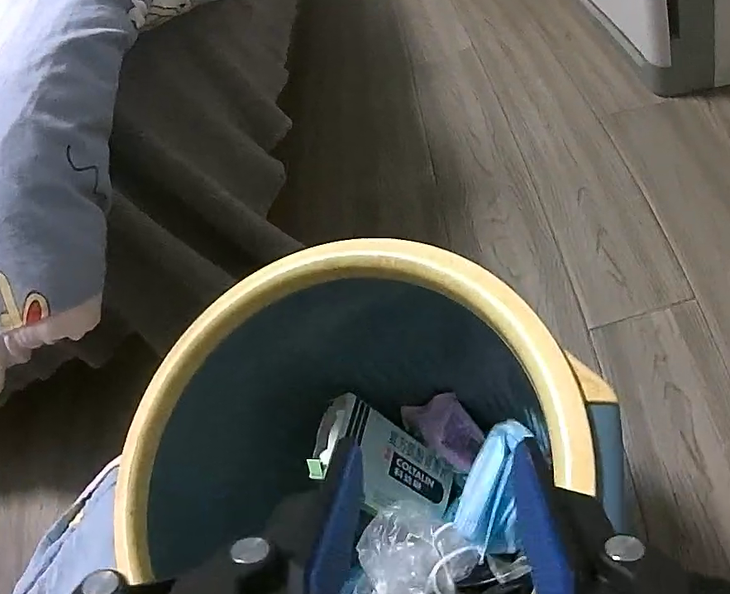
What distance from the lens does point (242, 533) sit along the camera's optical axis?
323 mm

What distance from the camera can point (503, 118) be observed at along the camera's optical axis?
2.247 feet

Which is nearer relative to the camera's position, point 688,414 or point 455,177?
point 688,414

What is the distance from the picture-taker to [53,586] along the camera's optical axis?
28.6cm

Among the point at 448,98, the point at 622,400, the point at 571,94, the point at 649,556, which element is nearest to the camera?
the point at 649,556

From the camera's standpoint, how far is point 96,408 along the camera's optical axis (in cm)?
74.8

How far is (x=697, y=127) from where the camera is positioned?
0.53 m

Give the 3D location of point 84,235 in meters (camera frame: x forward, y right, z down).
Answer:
(0.281, -0.176, -0.040)

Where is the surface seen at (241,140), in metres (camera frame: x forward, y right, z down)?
(0.535, -0.139, -0.173)

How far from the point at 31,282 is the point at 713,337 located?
55.5cm

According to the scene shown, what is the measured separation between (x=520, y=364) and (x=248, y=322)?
0.17 m

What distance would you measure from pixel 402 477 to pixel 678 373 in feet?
0.90

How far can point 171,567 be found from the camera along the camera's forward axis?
0.25 m

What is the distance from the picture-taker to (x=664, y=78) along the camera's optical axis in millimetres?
557

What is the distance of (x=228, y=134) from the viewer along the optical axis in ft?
1.70

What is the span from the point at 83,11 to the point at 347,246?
0.821 feet

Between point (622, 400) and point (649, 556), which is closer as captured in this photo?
point (649, 556)

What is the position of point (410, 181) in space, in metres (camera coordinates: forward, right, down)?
(0.691, 0.060, -0.160)

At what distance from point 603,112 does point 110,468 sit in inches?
27.48

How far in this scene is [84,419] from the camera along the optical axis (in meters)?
0.75

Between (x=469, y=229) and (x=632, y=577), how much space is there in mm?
560

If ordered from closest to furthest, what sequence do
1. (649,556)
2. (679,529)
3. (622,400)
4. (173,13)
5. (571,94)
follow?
1. (649,556)
2. (679,529)
3. (173,13)
4. (622,400)
5. (571,94)

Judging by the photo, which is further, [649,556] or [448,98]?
[448,98]
